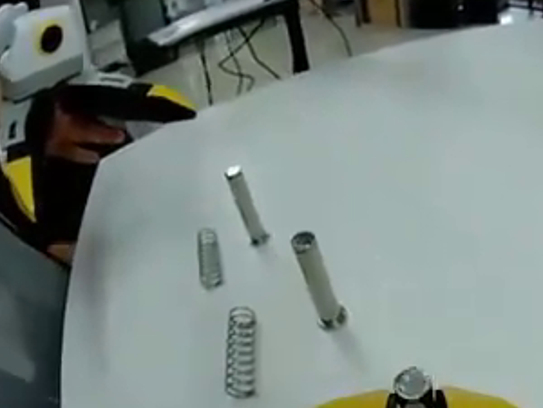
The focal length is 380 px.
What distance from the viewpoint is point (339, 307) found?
0.196 metres

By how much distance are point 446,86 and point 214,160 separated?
30.6 cm

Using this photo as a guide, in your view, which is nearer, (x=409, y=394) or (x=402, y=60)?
(x=409, y=394)

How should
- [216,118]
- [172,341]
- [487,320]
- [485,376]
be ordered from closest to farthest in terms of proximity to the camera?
[485,376] → [487,320] → [172,341] → [216,118]

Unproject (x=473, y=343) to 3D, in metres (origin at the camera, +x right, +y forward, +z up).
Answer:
(0.092, 0.153, -0.067)

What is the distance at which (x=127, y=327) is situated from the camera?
0.826ft

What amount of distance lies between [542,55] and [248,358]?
0.637m

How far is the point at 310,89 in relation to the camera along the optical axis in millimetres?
574

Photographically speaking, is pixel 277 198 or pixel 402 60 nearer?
pixel 277 198

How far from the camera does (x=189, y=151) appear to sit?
50.0cm

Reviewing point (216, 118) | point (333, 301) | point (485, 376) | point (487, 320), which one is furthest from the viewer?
point (216, 118)

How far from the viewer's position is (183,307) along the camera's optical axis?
0.819 feet

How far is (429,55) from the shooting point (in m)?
0.592

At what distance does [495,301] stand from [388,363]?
0.066 meters

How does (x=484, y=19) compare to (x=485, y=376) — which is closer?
(x=485, y=376)

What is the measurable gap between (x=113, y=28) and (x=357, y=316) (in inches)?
246.99

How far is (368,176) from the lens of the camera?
308mm

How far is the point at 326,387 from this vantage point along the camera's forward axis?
0.165 m

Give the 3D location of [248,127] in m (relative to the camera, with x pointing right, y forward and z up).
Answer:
(-0.033, 0.500, 0.098)

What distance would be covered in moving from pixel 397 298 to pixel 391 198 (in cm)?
9.9

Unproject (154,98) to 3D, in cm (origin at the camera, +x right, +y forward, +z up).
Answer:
(-10.4, 30.9, 8.7)

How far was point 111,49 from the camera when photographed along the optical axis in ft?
16.927

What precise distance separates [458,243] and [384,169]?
11.5 centimetres
